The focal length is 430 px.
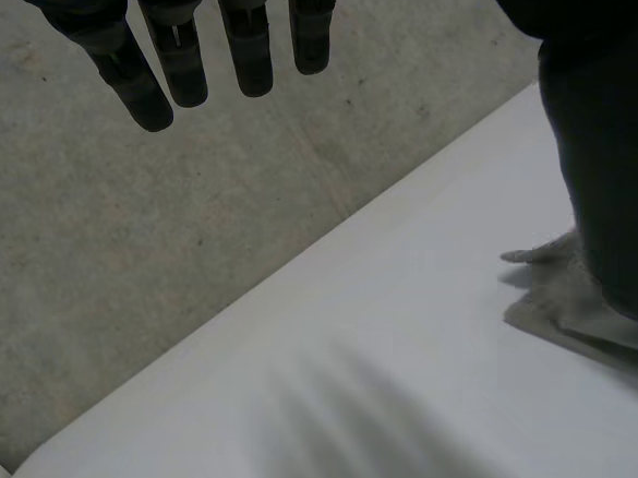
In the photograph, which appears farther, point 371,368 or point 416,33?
point 416,33

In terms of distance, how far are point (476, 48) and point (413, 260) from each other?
0.504m

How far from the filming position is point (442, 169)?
2.083 feet

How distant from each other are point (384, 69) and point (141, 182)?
41.1cm

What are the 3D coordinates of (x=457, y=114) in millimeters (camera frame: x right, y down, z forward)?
(242, -219, 743)

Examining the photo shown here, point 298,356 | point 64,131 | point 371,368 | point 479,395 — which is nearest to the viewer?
point 479,395

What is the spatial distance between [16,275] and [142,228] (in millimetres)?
157

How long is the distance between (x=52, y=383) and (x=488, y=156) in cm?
65.3

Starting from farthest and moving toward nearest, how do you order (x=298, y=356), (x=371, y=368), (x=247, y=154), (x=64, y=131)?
1. (x=247, y=154)
2. (x=64, y=131)
3. (x=298, y=356)
4. (x=371, y=368)

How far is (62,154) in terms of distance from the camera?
0.538 meters

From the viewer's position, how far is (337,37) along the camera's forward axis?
2.129 feet

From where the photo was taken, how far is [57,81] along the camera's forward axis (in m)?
0.527

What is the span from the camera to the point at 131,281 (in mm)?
583

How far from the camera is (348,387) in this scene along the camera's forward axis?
1.048 feet

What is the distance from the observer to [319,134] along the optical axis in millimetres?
657

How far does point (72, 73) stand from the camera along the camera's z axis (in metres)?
0.531

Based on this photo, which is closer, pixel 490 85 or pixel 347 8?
pixel 347 8

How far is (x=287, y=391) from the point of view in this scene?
36.0cm

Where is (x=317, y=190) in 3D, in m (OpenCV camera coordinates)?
(-0.002, -0.075, 0.666)

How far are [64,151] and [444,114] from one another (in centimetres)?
58.0

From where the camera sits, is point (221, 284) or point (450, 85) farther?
point (450, 85)

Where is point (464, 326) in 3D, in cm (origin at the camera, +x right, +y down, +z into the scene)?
(10.3, 6.3, 30.4)

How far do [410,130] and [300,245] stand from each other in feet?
0.880
